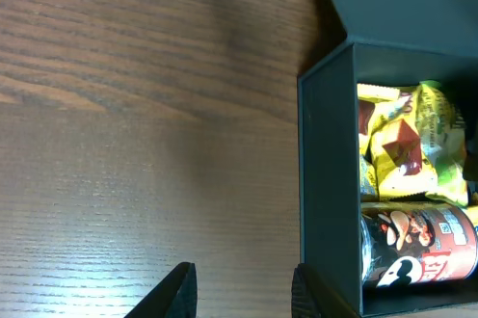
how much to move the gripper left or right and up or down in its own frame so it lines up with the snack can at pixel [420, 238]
12.6 cm to the right, 6.9 cm down.
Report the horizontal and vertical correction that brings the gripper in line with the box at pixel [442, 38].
14.9 cm to the right, 5.8 cm up.
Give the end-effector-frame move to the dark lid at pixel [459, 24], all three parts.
17.3 cm to the right, 6.6 cm up, 20.2 cm forward.
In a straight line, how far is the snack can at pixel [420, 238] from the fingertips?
17.8 cm.
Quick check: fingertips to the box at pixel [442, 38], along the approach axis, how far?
18.0 cm.
